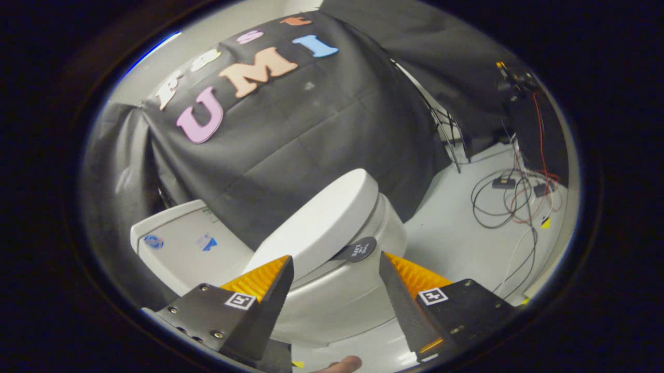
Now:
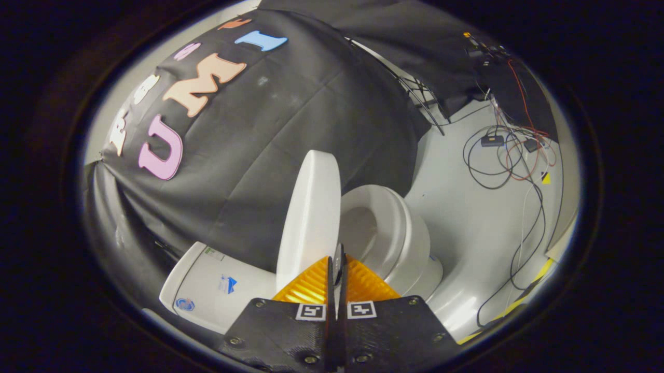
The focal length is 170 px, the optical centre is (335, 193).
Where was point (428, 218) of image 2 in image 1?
[420, 244]
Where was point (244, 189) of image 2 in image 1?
[258, 172]
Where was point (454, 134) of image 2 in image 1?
[470, 173]
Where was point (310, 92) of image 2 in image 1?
[345, 104]
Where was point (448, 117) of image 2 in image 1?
[469, 156]
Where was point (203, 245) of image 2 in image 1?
[203, 204]
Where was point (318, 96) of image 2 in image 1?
[351, 109]
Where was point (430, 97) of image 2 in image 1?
[458, 135]
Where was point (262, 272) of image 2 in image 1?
[244, 247]
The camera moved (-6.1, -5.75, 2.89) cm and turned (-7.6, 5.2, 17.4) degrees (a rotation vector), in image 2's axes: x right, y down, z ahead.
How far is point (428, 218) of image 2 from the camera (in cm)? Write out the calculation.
Match in image 1: (420, 244)
Lens distortion: too large to triangulate
Depth by eye ≈ 60.8 cm
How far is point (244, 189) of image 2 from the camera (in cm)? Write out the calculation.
Match in image 1: (258, 172)
Lens distortion: too large to triangulate
Depth by eye ≈ 62.5 cm
